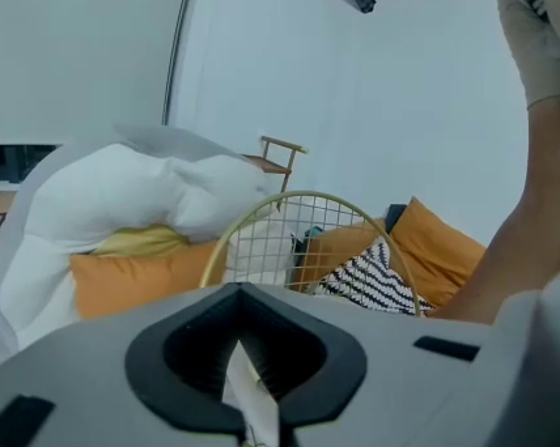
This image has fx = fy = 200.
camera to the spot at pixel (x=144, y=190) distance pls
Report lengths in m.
approx. 0.307 metres

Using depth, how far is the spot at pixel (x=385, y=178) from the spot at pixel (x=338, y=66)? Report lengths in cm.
approx. 86.4 centimetres

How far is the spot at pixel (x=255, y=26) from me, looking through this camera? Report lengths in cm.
approx. 72.5 centimetres

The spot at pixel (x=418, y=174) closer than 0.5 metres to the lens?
no

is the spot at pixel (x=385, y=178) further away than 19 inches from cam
yes

